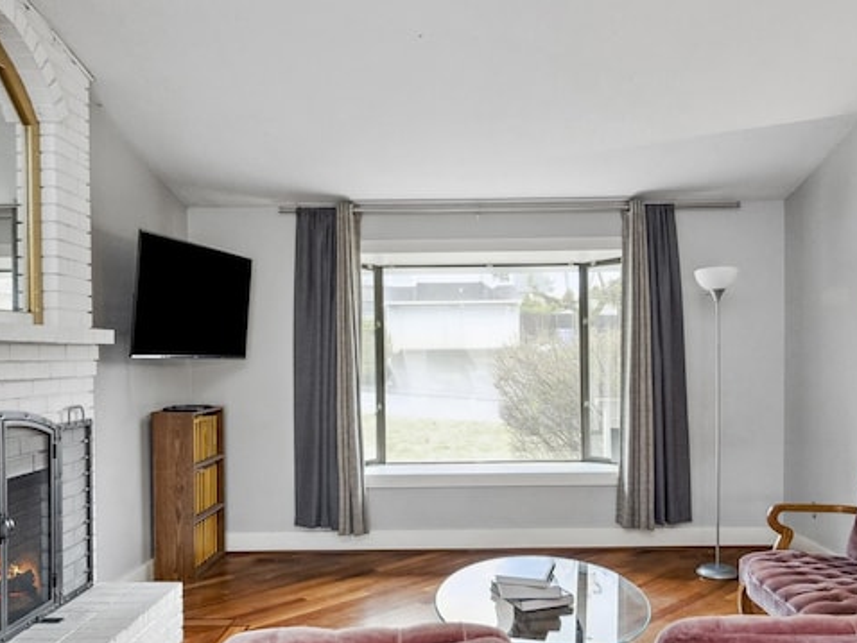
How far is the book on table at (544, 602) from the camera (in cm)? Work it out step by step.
Edges: (511, 604), (573, 598)
Real size: about 22.4 cm
Size in pixels = sqrt((573 - 511)^2 + (604 - 598)^2) = 62 px
Focal length: about 670 px
Distance from the camera = focal length * real size / size in pixels = 670 * 22.4 / 62 = 242.1 cm
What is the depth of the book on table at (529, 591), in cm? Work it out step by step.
Edges: (492, 590), (565, 592)
Real size: about 27.3 cm
Size in pixels = sqrt((565 - 492)^2 + (592 - 590)^2) = 73 px
Distance from the camera = focal length * real size / size in pixels = 670 * 27.3 / 73 = 250.6 cm
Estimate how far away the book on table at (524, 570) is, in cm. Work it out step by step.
Edges: (495, 568), (554, 571)
Real size: about 24.2 cm
Size in pixels = sqrt((554 - 495)^2 + (571 - 568)^2) = 59 px
Distance from the camera = focal length * real size / size in pixels = 670 * 24.2 / 59 = 274.8 cm
